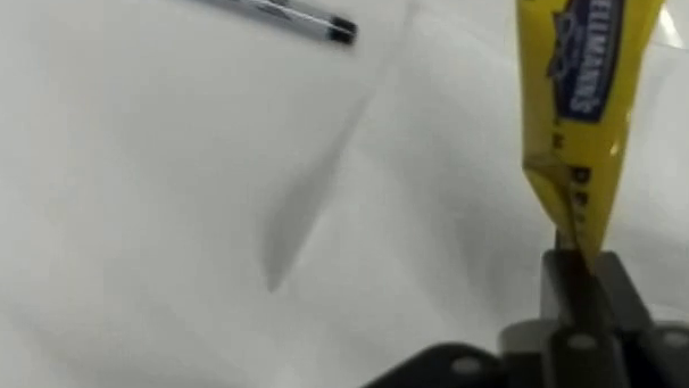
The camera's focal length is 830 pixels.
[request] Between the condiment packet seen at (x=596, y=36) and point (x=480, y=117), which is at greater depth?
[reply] Point (x=480, y=117).
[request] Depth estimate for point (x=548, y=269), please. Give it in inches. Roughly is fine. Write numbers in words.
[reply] Six inches.
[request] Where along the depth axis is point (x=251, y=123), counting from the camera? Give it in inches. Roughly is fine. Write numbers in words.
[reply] Fourteen inches.
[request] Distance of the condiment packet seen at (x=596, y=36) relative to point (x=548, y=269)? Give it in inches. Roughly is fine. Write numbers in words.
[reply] Two inches.
